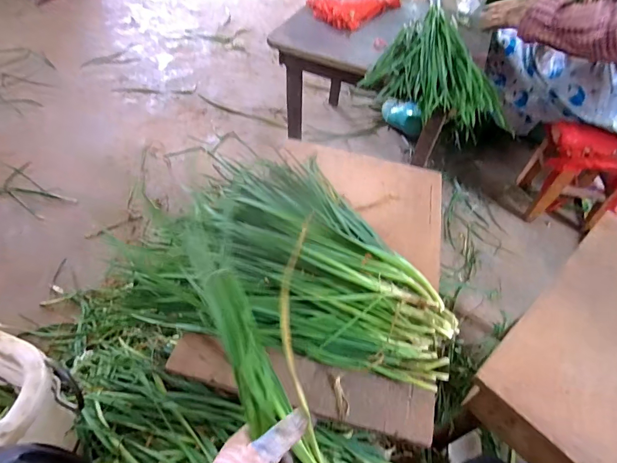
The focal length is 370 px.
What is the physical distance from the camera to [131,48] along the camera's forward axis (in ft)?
6.223

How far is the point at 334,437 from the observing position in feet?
1.486

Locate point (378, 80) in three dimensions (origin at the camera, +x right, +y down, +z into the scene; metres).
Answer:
(0.175, -0.372, 0.922)

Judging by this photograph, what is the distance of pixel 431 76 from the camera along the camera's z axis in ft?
2.923

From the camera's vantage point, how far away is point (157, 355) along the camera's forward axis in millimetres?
575

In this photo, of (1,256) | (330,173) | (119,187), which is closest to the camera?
(330,173)

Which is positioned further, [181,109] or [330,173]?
[181,109]

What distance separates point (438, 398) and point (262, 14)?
2.311 meters

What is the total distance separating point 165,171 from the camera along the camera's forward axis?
1.259 m

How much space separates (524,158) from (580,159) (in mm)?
433

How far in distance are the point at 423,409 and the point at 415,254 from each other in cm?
26.3

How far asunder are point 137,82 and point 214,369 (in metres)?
1.556

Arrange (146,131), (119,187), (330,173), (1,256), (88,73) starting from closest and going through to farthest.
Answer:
1. (330,173)
2. (1,256)
3. (119,187)
4. (146,131)
5. (88,73)

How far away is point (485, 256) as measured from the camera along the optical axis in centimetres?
111.3

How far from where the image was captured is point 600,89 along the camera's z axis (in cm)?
92.0

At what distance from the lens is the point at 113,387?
59.7 centimetres

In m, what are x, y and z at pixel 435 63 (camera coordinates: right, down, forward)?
(0.313, -0.410, 0.912)

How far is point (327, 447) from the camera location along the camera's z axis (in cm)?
44.1

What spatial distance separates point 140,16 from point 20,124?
1.113 metres

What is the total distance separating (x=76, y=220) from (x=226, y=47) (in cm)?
127.0

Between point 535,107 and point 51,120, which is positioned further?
point 51,120

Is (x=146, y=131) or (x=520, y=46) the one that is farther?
(x=146, y=131)

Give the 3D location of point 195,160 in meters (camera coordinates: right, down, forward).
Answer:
(-0.391, -0.245, 1.296)
